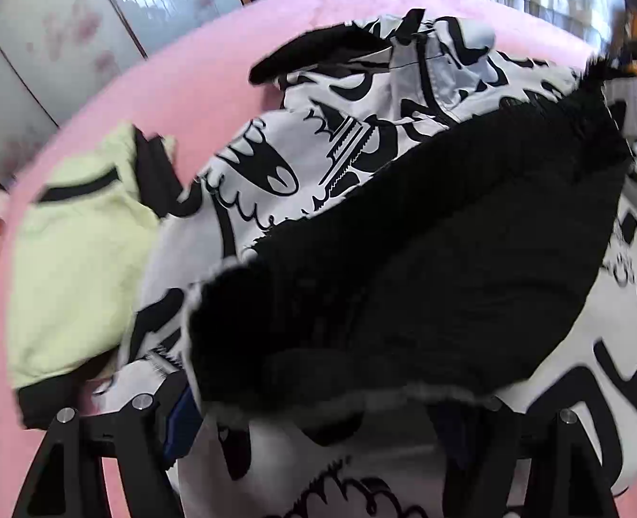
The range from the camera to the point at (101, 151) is 10.6 inches.
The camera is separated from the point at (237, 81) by 14.1 inches.
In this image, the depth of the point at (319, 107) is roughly 8.7 inches.
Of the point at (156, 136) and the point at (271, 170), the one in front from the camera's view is the point at (271, 170).
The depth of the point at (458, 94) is 9.6 inches.
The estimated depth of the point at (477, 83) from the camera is 9.8 inches.
